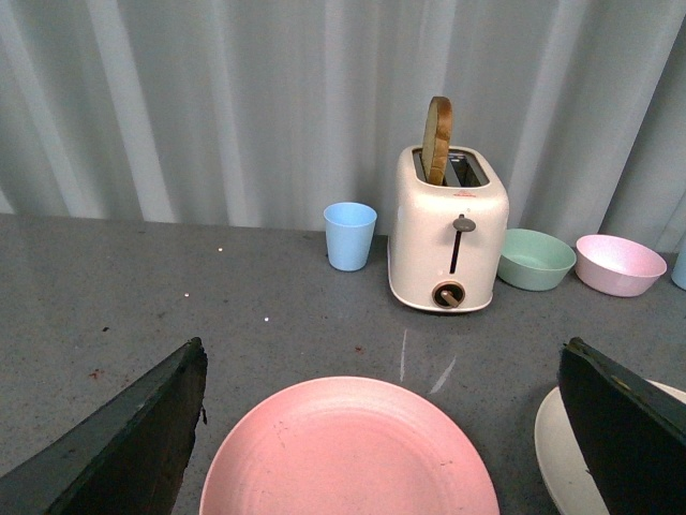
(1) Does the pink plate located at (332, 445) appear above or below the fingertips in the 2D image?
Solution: below
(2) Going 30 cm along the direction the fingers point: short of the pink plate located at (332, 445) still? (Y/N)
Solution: N
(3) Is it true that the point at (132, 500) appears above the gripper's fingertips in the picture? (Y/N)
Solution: N
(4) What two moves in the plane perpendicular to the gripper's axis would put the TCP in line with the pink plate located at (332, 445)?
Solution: left: 1.8 cm, down: 27.2 cm
